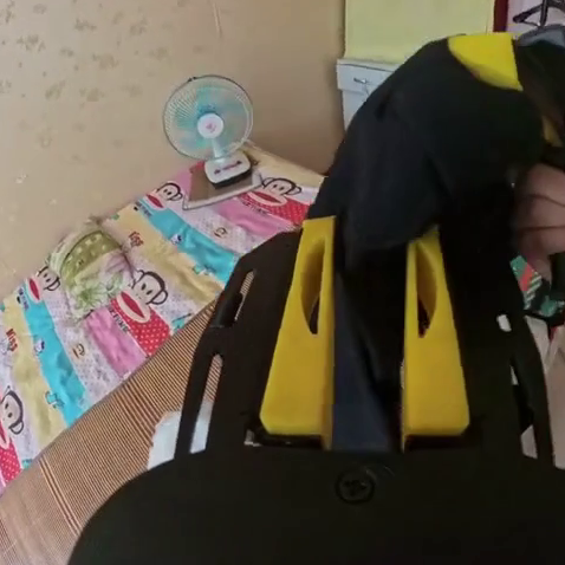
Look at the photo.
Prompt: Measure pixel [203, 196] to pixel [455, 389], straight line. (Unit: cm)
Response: 121.3

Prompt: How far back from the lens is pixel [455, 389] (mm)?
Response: 65

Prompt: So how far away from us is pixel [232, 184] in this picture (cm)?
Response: 120.4

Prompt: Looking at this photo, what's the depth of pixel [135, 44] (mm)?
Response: 916

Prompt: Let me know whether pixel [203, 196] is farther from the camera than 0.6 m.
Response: Yes.

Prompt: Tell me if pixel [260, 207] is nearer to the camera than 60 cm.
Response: No.

